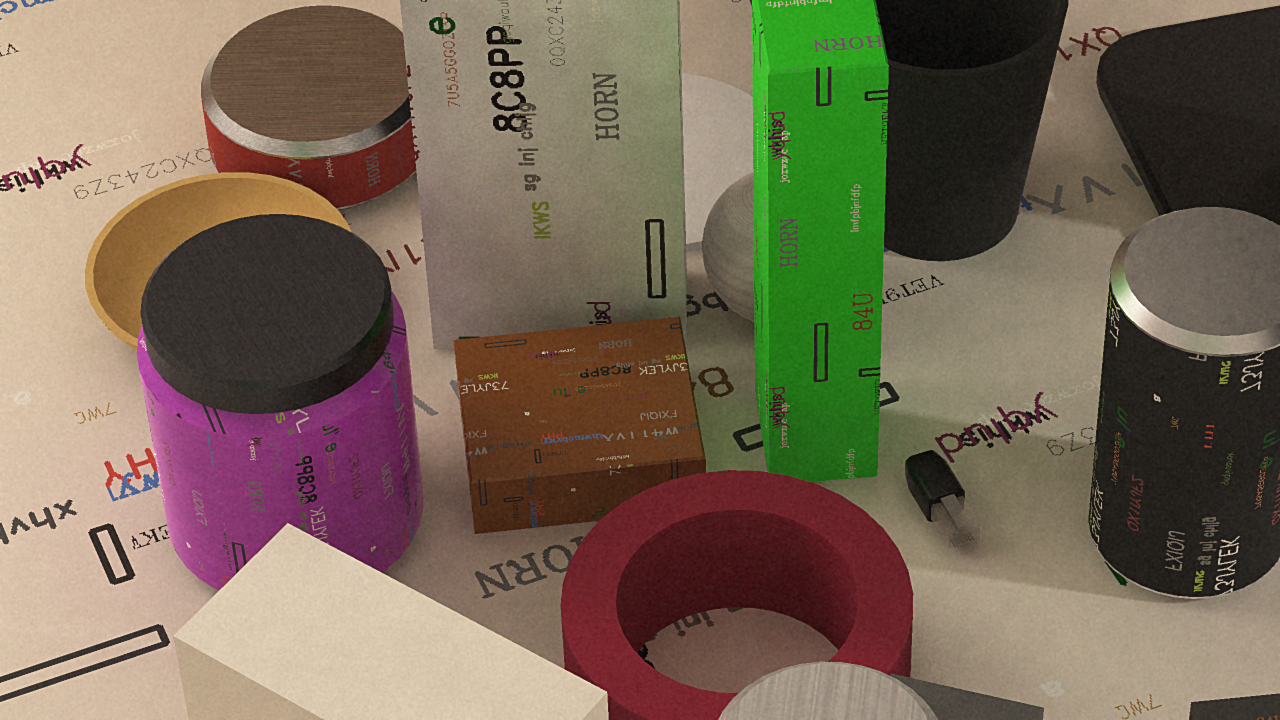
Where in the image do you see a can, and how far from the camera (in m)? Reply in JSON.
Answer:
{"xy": [1191, 405], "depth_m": 1.125}

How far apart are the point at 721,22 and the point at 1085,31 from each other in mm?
141

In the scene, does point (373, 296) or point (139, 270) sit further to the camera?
point (139, 270)

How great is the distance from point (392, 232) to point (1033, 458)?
0.838ft

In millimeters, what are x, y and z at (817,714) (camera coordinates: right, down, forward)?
(49, 99, 1008)

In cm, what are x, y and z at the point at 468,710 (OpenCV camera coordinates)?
(-5.1, 10.4, 107.7)

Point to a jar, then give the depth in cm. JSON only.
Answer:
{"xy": [279, 394], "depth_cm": 113.0}

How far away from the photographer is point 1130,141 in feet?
4.396

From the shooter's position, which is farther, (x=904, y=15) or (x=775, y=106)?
(x=904, y=15)

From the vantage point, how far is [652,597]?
1.175 m

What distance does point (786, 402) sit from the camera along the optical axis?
3.955 feet

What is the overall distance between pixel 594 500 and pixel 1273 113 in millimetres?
314

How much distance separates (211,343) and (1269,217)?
40.1 cm

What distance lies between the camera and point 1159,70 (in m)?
1.365

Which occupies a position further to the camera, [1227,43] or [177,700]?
[1227,43]

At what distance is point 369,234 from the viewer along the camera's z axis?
132.8 cm

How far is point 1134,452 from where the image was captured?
1.154 meters

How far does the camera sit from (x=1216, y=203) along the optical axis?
131.2cm

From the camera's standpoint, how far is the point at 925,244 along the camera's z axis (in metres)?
1.303
